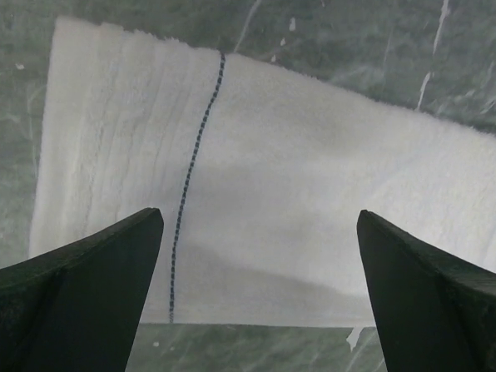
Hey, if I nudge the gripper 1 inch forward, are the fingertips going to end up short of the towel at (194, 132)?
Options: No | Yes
Yes
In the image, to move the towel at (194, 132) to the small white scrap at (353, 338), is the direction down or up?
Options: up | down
down
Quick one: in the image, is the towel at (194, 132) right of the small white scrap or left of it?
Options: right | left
left
